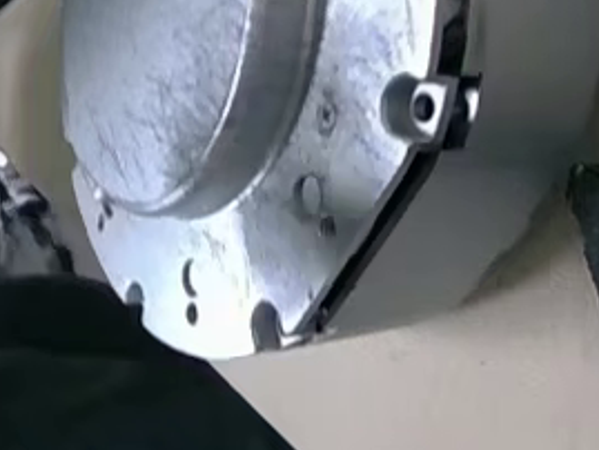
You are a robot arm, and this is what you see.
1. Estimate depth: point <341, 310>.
102 millimetres
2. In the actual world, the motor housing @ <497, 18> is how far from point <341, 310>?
36 millimetres
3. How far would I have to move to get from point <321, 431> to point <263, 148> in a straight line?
63 millimetres
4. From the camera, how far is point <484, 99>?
90 millimetres
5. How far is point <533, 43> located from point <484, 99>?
8 millimetres
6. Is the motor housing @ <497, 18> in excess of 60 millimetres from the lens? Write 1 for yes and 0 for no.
1
